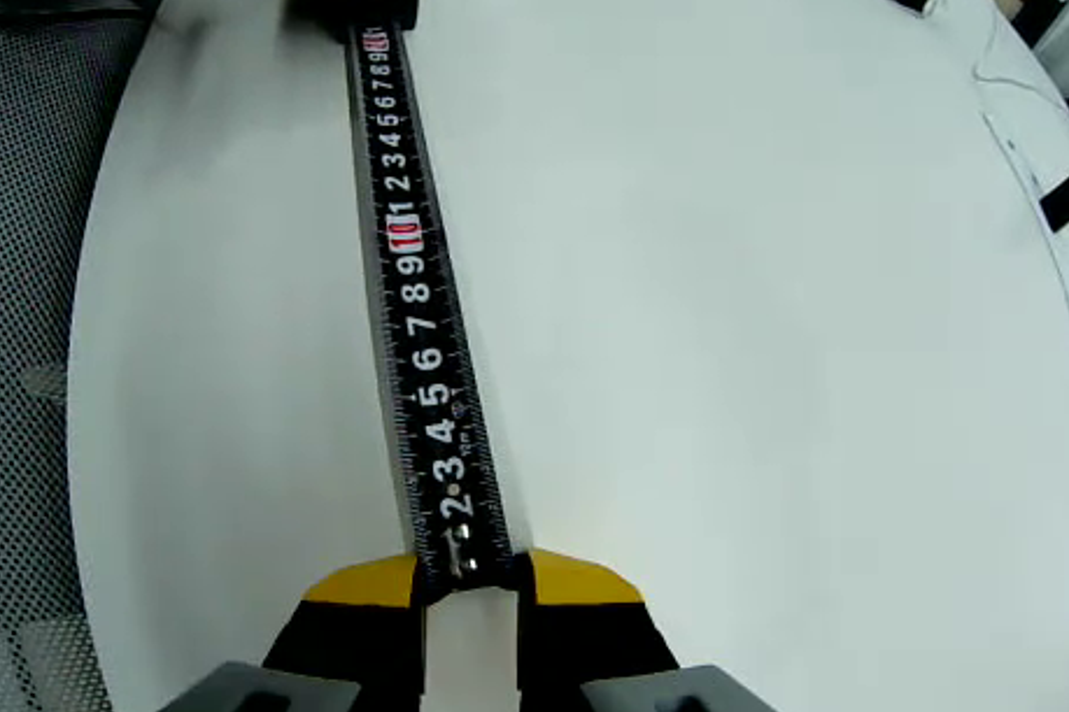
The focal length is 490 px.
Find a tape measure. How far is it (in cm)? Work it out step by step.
Location: (429, 392)
Edge pixels: (372, 318), (457, 300)
Apparent span = √((457 - 372)² + (318 - 300)²) = 87 px
True span ≈ 2.2 cm
Depth = focal length · true span / apparent span = 490 · 2.2 / 87 = 12.4 cm
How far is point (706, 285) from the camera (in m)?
0.153
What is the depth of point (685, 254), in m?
0.157
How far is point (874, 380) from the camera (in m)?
0.140
